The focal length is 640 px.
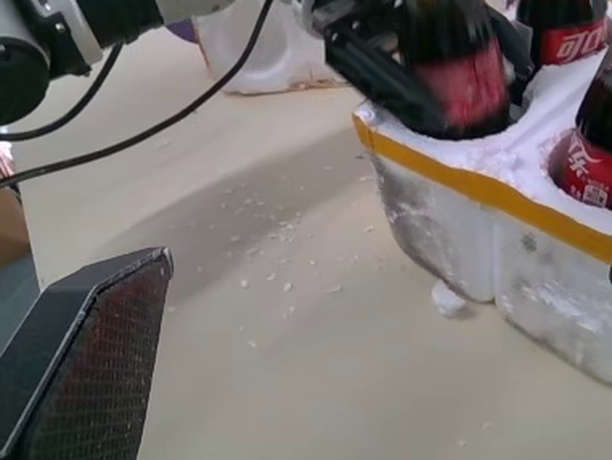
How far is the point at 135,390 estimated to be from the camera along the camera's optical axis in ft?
0.27

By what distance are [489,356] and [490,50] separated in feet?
0.51

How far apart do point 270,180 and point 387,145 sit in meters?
0.17

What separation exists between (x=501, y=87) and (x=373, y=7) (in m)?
0.08

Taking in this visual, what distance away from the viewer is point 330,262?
405mm

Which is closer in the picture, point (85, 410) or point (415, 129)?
point (85, 410)

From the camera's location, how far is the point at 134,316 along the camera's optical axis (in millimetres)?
84

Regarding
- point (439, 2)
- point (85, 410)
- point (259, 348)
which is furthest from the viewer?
point (259, 348)

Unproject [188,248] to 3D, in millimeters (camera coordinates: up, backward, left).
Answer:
(-13, -437, 81)

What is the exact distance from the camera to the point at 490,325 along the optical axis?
0.34 meters

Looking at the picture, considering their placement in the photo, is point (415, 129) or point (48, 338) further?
point (415, 129)

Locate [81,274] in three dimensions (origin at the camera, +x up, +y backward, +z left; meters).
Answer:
(-0.006, -0.085, 0.030)

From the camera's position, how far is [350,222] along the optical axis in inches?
16.93

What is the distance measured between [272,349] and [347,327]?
0.04 m

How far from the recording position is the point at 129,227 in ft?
1.53

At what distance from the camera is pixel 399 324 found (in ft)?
1.17

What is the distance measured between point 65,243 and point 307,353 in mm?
216

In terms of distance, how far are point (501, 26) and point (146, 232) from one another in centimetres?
27.4

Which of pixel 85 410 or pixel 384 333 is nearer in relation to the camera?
pixel 85 410

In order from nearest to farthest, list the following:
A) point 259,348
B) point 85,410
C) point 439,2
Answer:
point 85,410 < point 439,2 < point 259,348

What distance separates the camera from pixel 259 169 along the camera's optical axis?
493mm

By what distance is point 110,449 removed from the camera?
74mm

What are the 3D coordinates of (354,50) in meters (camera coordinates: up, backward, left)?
(0.089, -0.314, -0.024)
